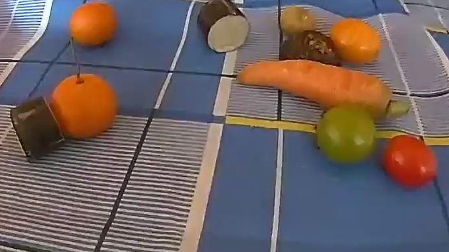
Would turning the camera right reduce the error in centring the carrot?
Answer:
yes
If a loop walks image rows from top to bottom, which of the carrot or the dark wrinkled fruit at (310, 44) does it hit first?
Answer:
the dark wrinkled fruit
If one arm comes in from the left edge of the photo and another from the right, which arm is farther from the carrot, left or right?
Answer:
left
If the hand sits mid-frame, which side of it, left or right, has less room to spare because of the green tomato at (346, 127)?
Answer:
right
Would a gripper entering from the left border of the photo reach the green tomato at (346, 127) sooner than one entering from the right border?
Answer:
no
